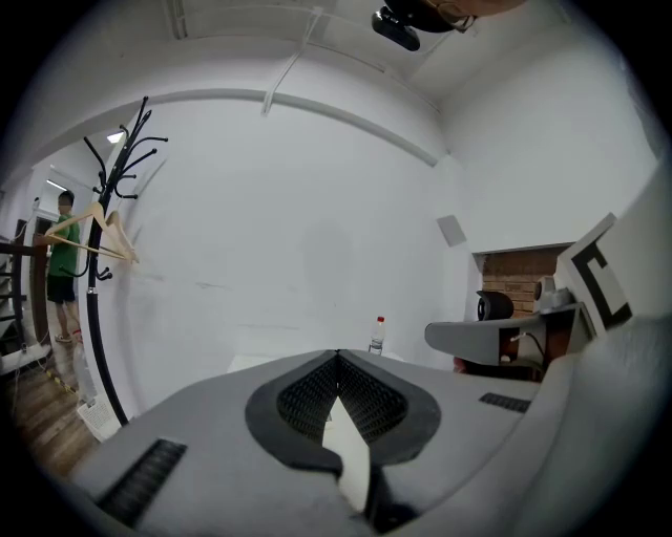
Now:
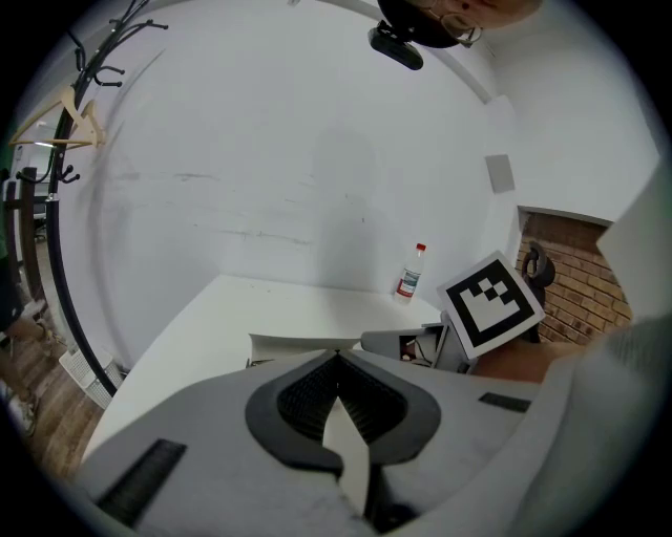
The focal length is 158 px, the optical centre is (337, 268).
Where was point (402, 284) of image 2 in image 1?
[371, 349]
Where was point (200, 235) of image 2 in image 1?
[216, 327]
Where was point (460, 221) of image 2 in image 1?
[416, 286]
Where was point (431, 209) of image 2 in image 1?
[386, 285]
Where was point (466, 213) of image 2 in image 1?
[421, 277]
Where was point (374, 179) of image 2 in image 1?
[337, 277]
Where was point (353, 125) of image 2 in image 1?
[318, 238]
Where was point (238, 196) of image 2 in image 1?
[243, 301]
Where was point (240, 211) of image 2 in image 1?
[245, 311]
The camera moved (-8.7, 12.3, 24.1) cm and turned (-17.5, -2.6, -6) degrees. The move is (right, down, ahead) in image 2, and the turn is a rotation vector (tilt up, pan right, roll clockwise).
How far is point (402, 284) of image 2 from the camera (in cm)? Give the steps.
Match in image 1: (371, 349)
Lens distortion: too large to triangulate
Estimated depth ≈ 55.0 cm
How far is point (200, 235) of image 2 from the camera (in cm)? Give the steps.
Match in image 1: (216, 327)
Lens distortion: too large to triangulate
Estimated depth ≈ 39.9 cm
